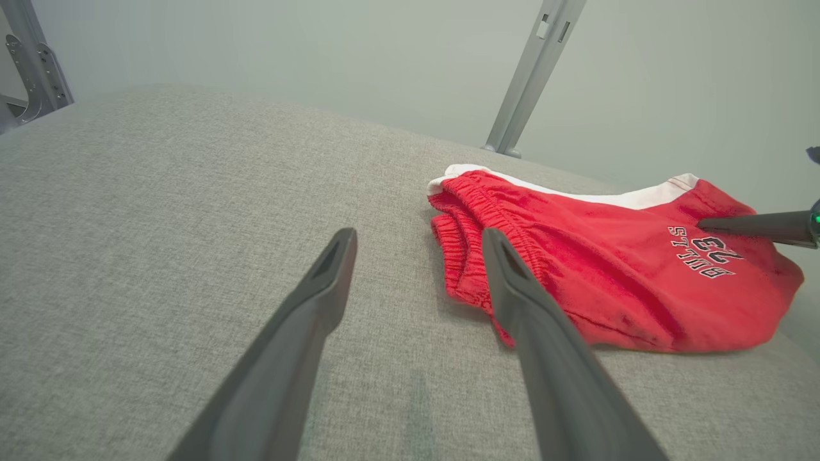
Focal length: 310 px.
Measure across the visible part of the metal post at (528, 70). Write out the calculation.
Real span ≈ 6.7 cm
Opposite edges: (517, 66), (547, 79)
Span in the image = √((547 − 517)² + (79 − 66)²) = 33 px
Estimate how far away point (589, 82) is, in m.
0.605
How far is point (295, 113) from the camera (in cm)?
33.8
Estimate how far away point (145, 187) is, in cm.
20.8
